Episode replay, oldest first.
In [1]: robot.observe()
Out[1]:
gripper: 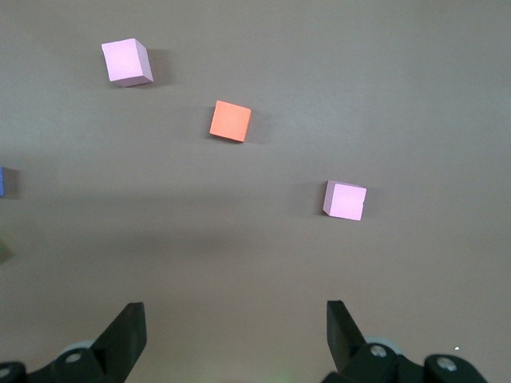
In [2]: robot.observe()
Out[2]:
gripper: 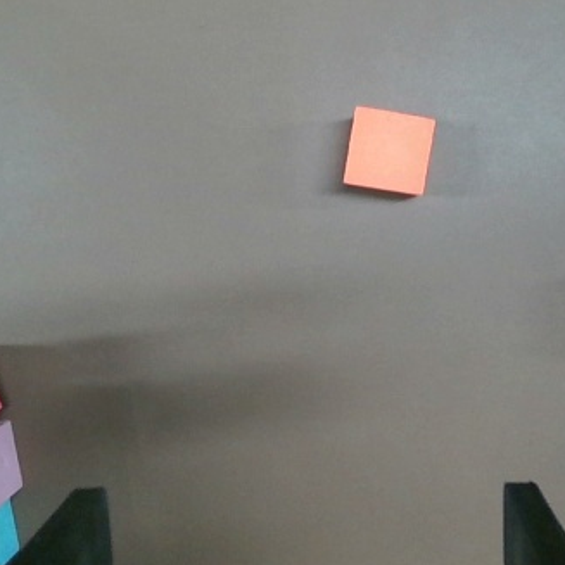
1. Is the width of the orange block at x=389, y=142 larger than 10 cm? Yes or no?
no
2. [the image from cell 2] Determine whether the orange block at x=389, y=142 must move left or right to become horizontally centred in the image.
left
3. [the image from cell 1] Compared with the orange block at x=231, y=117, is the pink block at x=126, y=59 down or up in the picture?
up
